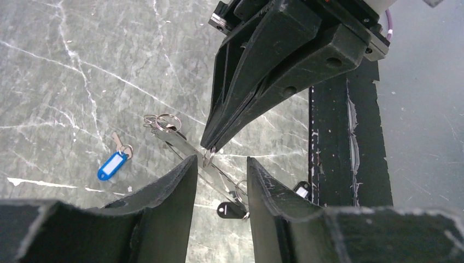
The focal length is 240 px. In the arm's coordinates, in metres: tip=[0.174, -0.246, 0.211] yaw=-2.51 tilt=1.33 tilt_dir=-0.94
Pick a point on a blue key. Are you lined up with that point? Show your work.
Blue key: pixel (106, 171)
Spot straight below the gripper: (225, 207)
Offset right in the picture ≈ -0.172 m
Offset up in the picture ≈ 0.046 m
Picture right, in the arm's axes = (cos(yaw), sin(yaw)) = (cos(-2.51), sin(-2.51)) = (-0.807, -0.590)
Picture up, in the arm's axes = (-sin(yaw), cos(yaw)) = (0.590, -0.807)
Move = offset right × picture right + offset up × picture up = -0.172 × (-0.807, -0.590) + 0.046 × (0.590, -0.807) = (0.166, 0.064) m
Goal = tip + move = (0.174, -0.246) + (0.166, 0.064) = (0.340, -0.182) m
Length of the move = √(0.166² + 0.064²) = 0.178 m
Lined up (within 0.02 m)? 0.178 ≥ 0.02, so no
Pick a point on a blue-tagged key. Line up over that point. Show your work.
Blue-tagged key: pixel (123, 154)
Spot straight below the gripper: (225, 207)
Offset right in the picture ≈ -0.153 m
Offset up in the picture ≈ 0.072 m
Picture right, in the arm's axes = (cos(yaw), sin(yaw)) = (cos(-2.51), sin(-2.51)) = (-0.807, -0.590)
Picture up, in the arm's axes = (-sin(yaw), cos(yaw)) = (0.590, -0.807)
Move = offset right × picture right + offset up × picture up = -0.153 × (-0.807, -0.590) + 0.072 × (0.590, -0.807) = (0.166, 0.032) m
Goal = tip + move = (0.174, -0.246) + (0.166, 0.032) = (0.340, -0.214) m
Length of the move = √(0.166² + 0.032²) = 0.169 m
Lined up before moving (within 0.02 m)? 0.169 ≥ 0.02, so no
